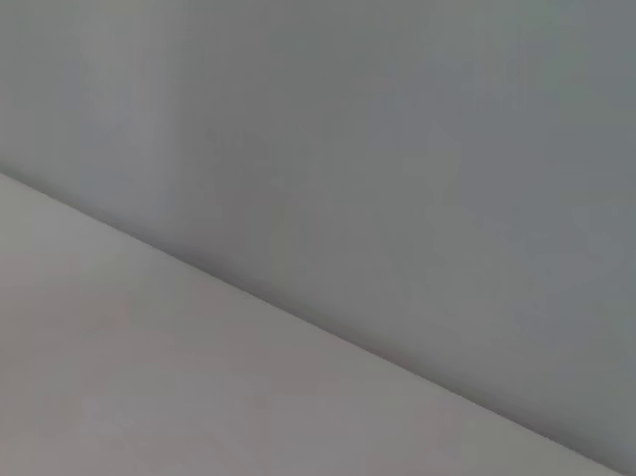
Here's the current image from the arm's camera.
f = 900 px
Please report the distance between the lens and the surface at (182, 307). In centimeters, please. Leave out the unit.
46.1
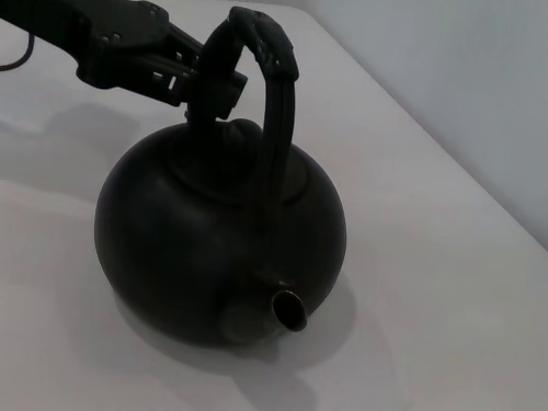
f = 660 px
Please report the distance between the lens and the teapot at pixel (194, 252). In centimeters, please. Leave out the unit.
30.1
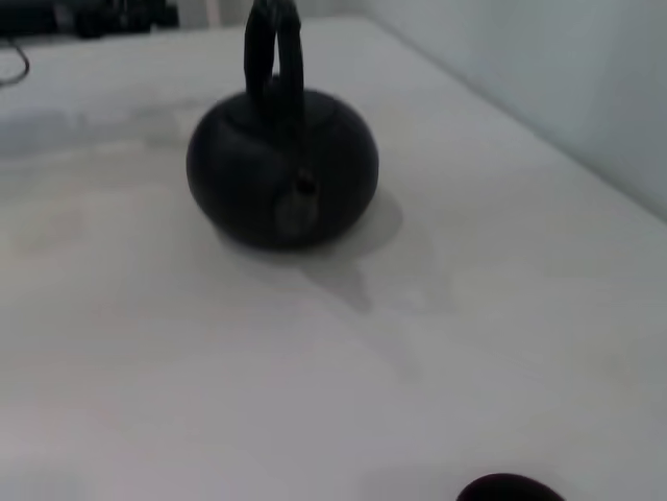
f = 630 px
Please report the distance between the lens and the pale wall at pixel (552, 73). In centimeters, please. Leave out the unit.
53.0
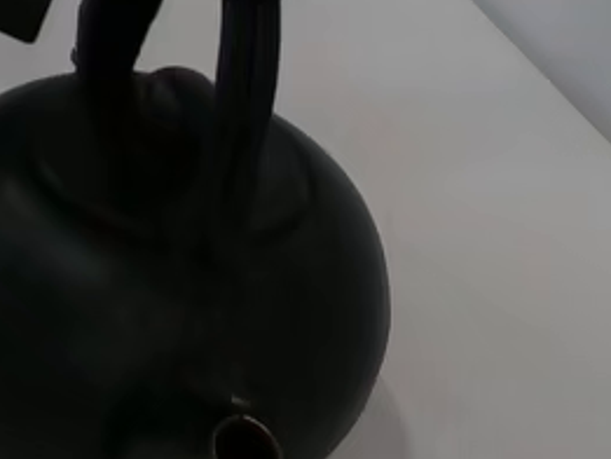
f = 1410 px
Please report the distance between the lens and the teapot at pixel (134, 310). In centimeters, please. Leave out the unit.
30.8
